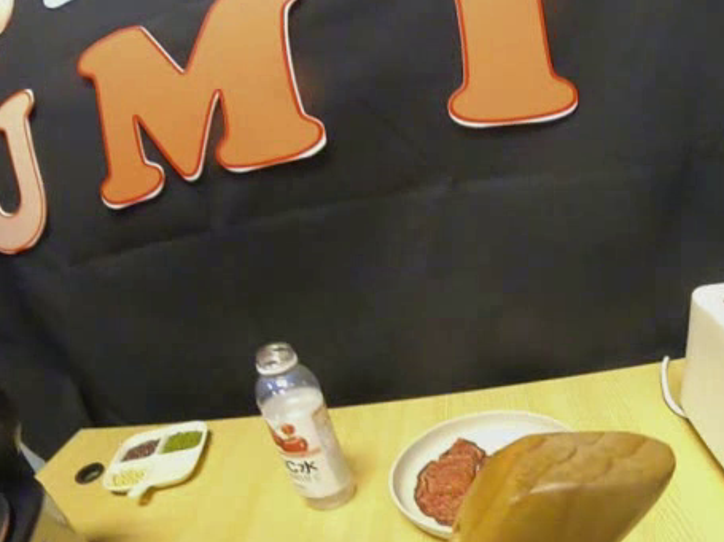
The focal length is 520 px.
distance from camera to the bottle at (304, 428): 45 cm
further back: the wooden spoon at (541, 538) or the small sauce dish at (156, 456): the small sauce dish
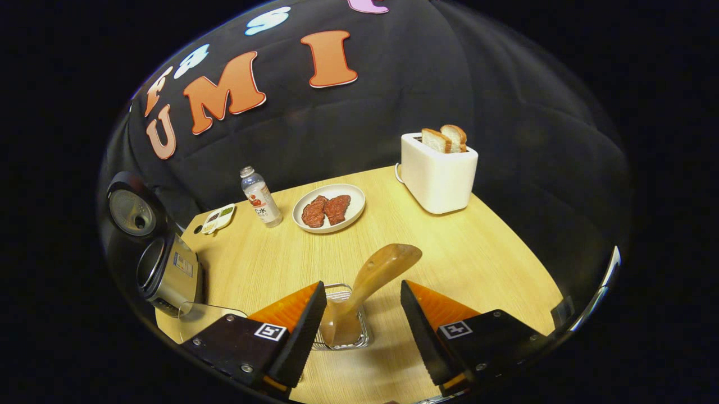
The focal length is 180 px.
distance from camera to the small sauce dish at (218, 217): 53 cm
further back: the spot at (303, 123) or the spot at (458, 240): the spot at (303, 123)
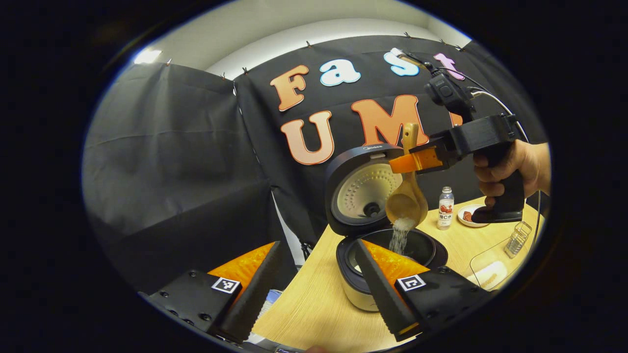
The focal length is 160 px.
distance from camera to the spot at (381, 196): 36 cm
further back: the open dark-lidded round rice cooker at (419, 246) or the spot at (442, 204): the spot at (442, 204)
